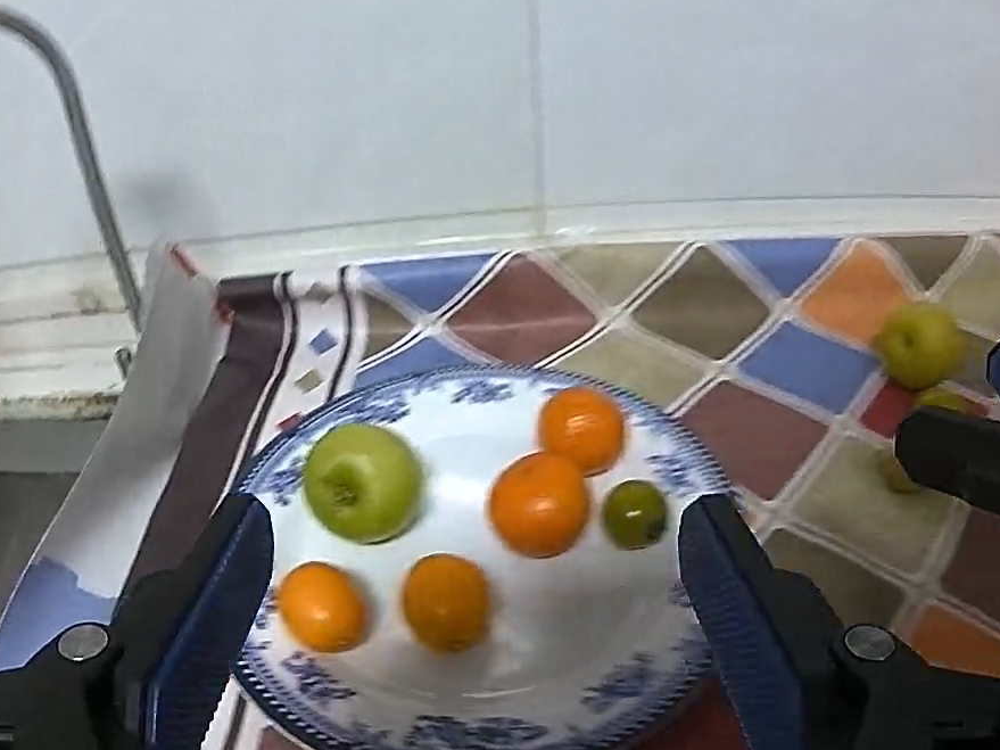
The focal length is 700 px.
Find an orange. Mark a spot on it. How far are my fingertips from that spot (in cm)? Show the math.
Where the fingertips would meet: pixel (472, 505), depth ≈ 13.1 cm
Orange: pixel (537, 496), depth ≈ 25.8 cm
Forward = object depth − fingertip depth = 25.8 − 13.1 = 12.7 cm
Right of the fingertips ≈ 2.4 cm
Down from the fingertips ≈ 3.1 cm
Total distance = √(forward² + right² + down²) = √(12.7² + 2.4² + 3.1²) = 13.3 cm
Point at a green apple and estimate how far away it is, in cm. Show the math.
Position in the image: (360, 476)
Opposite edges: (362, 423), (362, 543)
Span in the image = 543 − 423 = 120 px
Real span ≈ 4.8 cm
Depth = focal length × real span / span in the image = 700 × 4.8 / 120 = 28.0 cm
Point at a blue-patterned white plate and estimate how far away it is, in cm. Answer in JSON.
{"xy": [594, 645], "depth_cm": 23.0}
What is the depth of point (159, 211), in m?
0.41
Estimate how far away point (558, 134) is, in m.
0.39
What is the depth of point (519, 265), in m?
0.40
